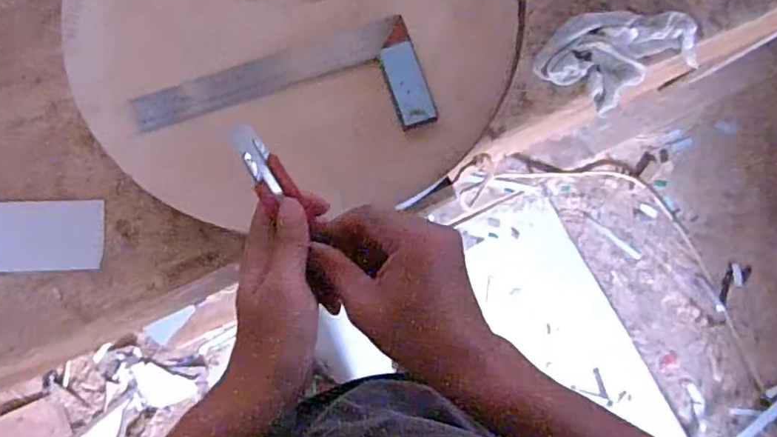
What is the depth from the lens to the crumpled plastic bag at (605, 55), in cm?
66.9
